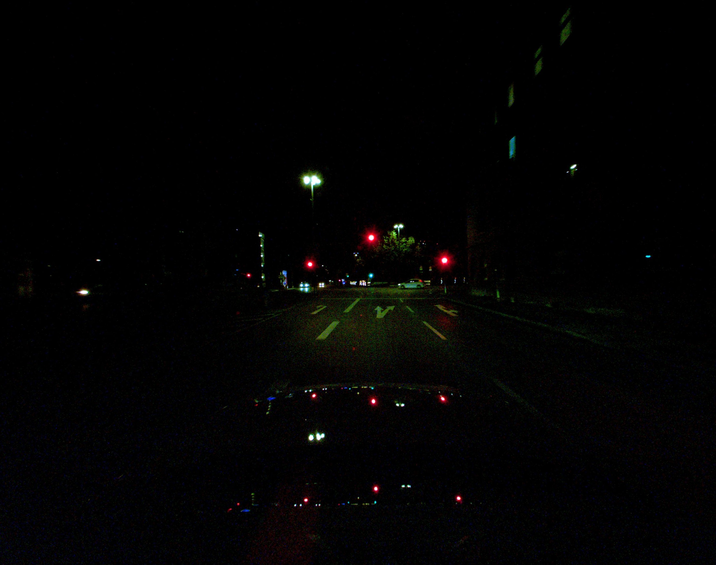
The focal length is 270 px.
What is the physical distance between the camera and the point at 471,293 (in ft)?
69.2

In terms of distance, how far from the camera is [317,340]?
7.04 m

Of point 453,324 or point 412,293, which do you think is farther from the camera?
point 412,293

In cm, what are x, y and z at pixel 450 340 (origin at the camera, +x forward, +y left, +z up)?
(685, -222, -150)

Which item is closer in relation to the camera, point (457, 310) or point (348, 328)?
point (348, 328)

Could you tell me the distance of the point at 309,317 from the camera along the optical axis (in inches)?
448

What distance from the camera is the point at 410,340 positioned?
696 cm

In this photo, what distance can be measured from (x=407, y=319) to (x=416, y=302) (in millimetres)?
7924

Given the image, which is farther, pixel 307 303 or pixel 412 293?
pixel 412 293

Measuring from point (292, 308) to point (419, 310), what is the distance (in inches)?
267

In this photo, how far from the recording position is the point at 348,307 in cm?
1572

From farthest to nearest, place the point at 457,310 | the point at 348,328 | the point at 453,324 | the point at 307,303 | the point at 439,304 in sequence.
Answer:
the point at 307,303
the point at 439,304
the point at 457,310
the point at 453,324
the point at 348,328

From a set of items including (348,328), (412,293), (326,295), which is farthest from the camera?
(412,293)

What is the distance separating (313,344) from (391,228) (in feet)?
175

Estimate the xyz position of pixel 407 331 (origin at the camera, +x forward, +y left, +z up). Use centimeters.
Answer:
(803, -134, -151)

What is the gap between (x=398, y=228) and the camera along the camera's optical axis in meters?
55.2

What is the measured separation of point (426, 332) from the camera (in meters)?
7.83

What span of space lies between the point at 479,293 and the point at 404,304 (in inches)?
271

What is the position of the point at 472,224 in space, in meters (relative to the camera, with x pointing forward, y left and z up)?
(20.62, -8.42, 4.26)

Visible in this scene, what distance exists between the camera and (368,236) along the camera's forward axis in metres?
28.4

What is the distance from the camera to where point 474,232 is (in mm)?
20251

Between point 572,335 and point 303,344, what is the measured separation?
22.7 feet

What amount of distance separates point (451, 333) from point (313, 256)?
24.1 meters
